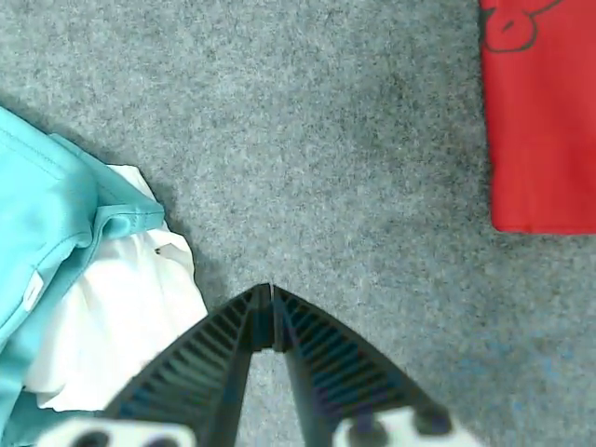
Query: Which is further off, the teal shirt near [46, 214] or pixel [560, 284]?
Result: pixel [560, 284]
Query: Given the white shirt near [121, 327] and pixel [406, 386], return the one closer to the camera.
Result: pixel [406, 386]
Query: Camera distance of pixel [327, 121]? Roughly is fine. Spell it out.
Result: two hundred forty millimetres
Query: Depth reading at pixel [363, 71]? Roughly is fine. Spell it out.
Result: two hundred thirty-seven millimetres
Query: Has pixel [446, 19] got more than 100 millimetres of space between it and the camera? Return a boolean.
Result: true
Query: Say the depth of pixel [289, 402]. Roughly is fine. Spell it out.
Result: two hundred fifty-seven millimetres
